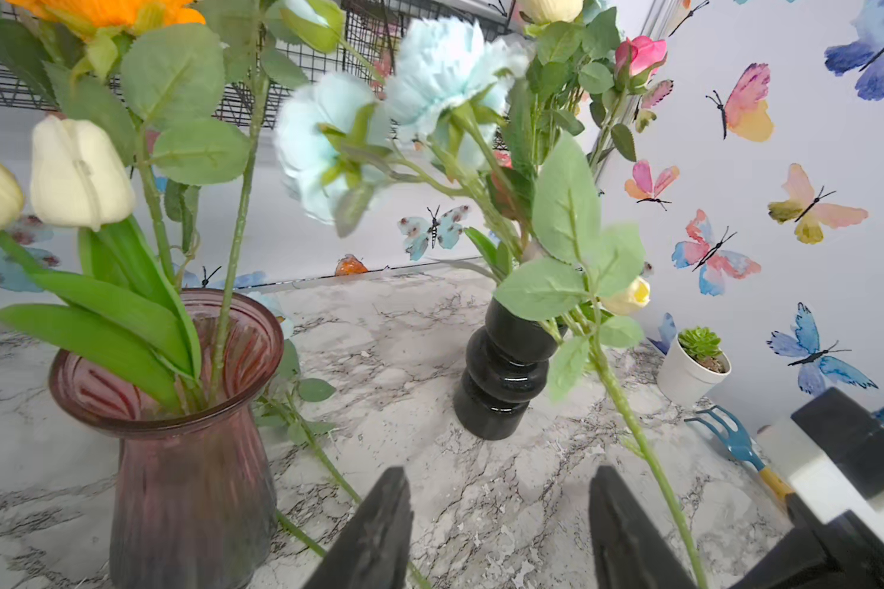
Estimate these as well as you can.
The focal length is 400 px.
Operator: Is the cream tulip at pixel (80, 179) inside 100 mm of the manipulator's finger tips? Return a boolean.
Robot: False
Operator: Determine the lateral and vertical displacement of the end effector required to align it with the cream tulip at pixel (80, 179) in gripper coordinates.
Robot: Left: 168 mm, up: 41 mm
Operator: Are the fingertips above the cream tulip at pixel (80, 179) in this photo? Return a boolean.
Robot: False
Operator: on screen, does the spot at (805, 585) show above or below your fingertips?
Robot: Below
